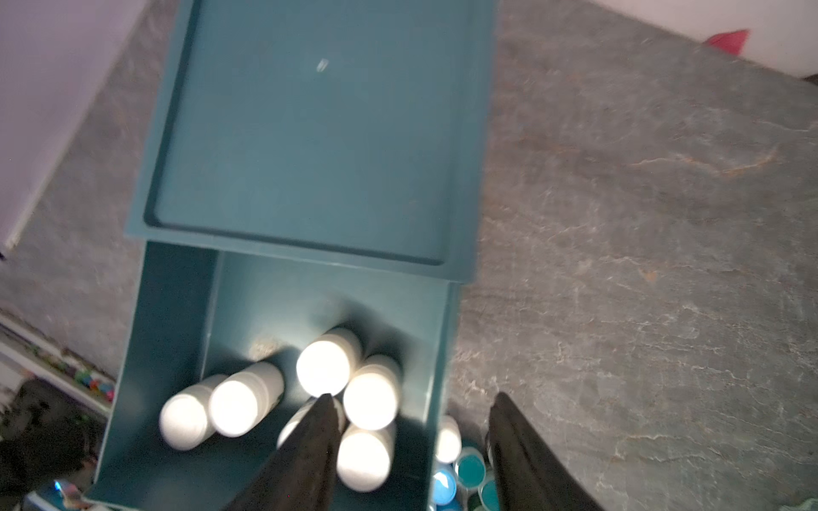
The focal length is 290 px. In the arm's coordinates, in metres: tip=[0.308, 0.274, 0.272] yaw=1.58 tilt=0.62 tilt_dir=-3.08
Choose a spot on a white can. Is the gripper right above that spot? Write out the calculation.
White can: at (328, 363)
Where the gripper would land: (417, 351)
Gap right in the picture ≈ -0.055 m
Gap up in the picture ≈ -0.002 m
Picture right, in the arm's axes = (cos(yaw), sin(yaw)) = (cos(1.58), sin(1.58)) = (-0.009, 1.000)
Picture up, in the arm's axes = (-sin(yaw), cos(yaw)) = (-1.000, -0.009)
Move = gap right · picture right + gap up · picture up = -0.055 · (-0.009, 1.000) + (-0.002) · (-1.000, -0.009) = (0.002, -0.055) m
Goal = tip + move = (0.308, 0.274) + (0.002, -0.055) = (0.310, 0.219) m
Length of the move = √(0.002² + (-0.055)²) = 0.055 m
Lined up (within 0.02 m)? 0.055 ≥ 0.02, so no
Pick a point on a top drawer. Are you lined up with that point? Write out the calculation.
Top drawer: at (313, 150)
Where the gripper would land: (417, 351)
Gap right in the picture ≈ -0.053 m
Gap up in the picture ≈ 0.106 m
Picture right, in the arm's axes = (cos(yaw), sin(yaw)) = (cos(1.58), sin(1.58)) = (-0.009, 1.000)
Picture up, in the arm's axes = (-sin(yaw), cos(yaw)) = (-1.000, -0.009)
Move = gap right · picture right + gap up · picture up = -0.053 · (-0.009, 1.000) + 0.106 · (-1.000, -0.009) = (-0.106, -0.054) m
Goal = tip + move = (0.308, 0.274) + (-0.106, -0.054) = (0.202, 0.220) m
Length of the move = √((-0.106)² + (-0.054)²) = 0.119 m
Lined up (within 0.02 m)? 0.119 ≥ 0.02, so no
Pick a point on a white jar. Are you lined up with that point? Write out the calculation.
White jar: at (245, 396)
Where the gripper would land: (417, 351)
Gap right in the picture ≈ -0.108 m
Gap up in the picture ≈ -0.023 m
Picture right, in the arm's axes = (cos(yaw), sin(yaw)) = (cos(1.58), sin(1.58)) = (-0.009, 1.000)
Picture up, in the arm's axes = (-sin(yaw), cos(yaw)) = (-1.000, -0.009)
Move = gap right · picture right + gap up · picture up = -0.108 · (-0.009, 1.000) + (-0.023) · (-1.000, -0.009) = (0.024, -0.108) m
Goal = tip + move = (0.308, 0.274) + (0.024, -0.108) = (0.332, 0.166) m
Length of the move = √(0.024² + (-0.108)²) = 0.111 m
Lined up (within 0.02 m)? 0.111 ≥ 0.02, so no
